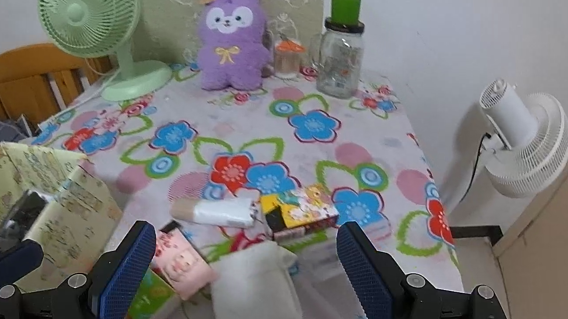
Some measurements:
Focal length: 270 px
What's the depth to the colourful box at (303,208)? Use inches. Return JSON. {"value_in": 10.6}
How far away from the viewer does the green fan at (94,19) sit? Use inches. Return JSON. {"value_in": 14.4}
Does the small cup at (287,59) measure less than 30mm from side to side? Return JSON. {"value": false}
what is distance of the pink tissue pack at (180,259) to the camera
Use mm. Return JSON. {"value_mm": 242}
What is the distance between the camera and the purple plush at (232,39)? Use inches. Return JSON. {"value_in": 18.4}
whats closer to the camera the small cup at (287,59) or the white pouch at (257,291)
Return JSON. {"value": "white pouch"}
